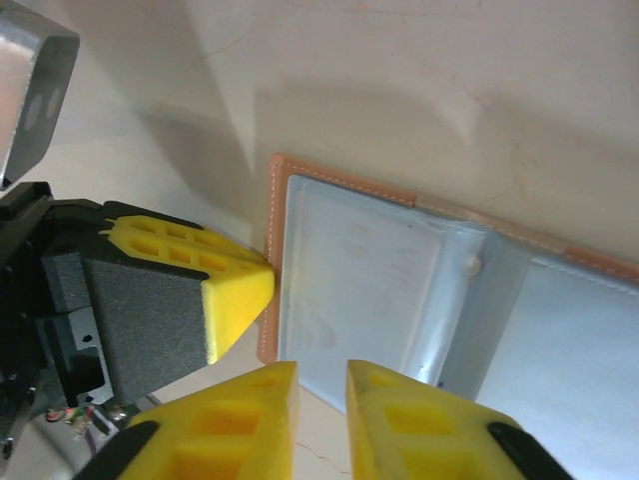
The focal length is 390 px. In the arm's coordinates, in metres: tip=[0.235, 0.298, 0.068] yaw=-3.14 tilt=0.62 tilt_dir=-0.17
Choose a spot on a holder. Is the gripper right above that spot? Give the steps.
Holder: pixel (399, 290)
Where the gripper would land: (401, 303)
Error right in the picture ~ -0.001 m
Error up in the picture ~ 0.005 m
Picture right, in the arm's axes = (cos(yaw), sin(yaw)) = (cos(-3.14), sin(-3.14)) = (-1.000, -0.002)
Picture up, in the arm's axes = (-sin(yaw), cos(yaw)) = (0.002, -1.000)
Move = error right * picture right + error up * picture up = -0.001 * (-1.000, -0.002) + 0.005 * (0.002, -1.000) = (0.001, -0.005) m
New position = tip + move = (0.235, 0.298) + (0.001, -0.005) = (0.236, 0.293) m
Length of the move = sqrt(0.001**2 + (-0.005)**2) = 0.005 m
Lined up (within 0.02 m)? 0.005 < 0.02, so yes
